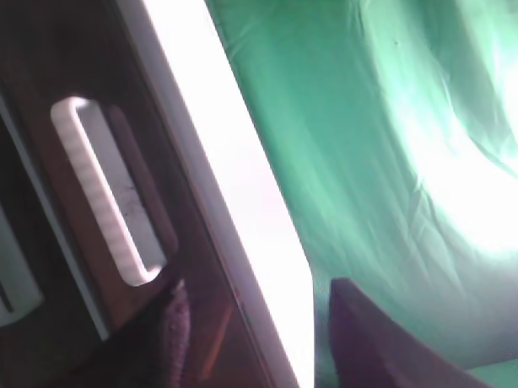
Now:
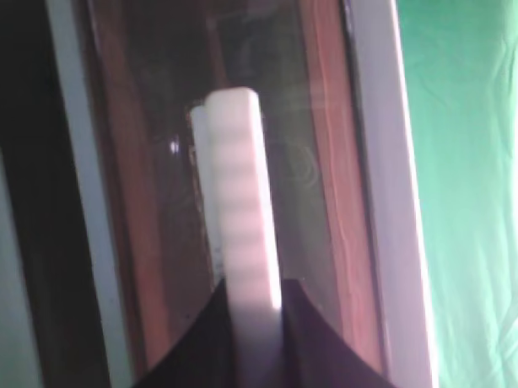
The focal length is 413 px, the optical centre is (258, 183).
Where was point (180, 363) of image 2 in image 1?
on the gripper
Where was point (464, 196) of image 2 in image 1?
[353, 124]
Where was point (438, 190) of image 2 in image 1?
[333, 123]
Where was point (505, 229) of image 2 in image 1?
[390, 142]
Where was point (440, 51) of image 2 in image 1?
[308, 15]
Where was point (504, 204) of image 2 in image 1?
[384, 122]
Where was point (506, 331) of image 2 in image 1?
[411, 220]
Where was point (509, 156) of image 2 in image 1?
[379, 84]
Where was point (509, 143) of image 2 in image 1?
[376, 75]
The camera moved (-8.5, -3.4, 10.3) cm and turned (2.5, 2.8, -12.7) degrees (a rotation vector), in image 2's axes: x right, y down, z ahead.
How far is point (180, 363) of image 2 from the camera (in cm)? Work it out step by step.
Same point in image 1: it moves with the camera, so can't triangulate
Depth by eye ~ 7.4 cm
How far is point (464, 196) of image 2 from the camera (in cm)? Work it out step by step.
Same point in image 1: (353, 124)
Lens distortion: small
Corrected for the turn = (353, 124) rotated by (-2.5, -2.8, 12.7) degrees = (340, 162)
Shift in x = 340 - 464 = -124 px
Pixels from centre = 340 - 258 = 82 px
Depth = (focal length * move right - pixels from centre * move ahead) / shift = (413 * (-8.5) - 82 * 10.3) / (-124) = (-3510.5 - 844.6) / (-124) = -4355.1 / (-124) = 35.1 cm
